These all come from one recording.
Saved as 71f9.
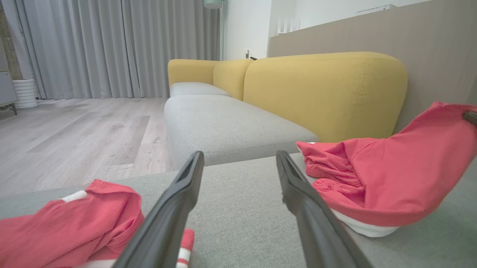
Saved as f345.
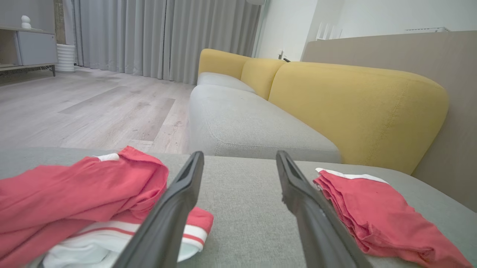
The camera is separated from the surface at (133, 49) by 3.01 meters.
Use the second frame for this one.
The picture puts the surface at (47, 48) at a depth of 1.86 meters.
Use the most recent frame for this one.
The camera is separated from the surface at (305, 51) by 1.73 meters.
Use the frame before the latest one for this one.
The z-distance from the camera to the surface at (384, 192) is 0.25 meters.
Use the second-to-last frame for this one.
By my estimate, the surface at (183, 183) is 0.08 meters from the camera.
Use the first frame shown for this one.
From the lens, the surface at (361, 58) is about 0.67 meters away.
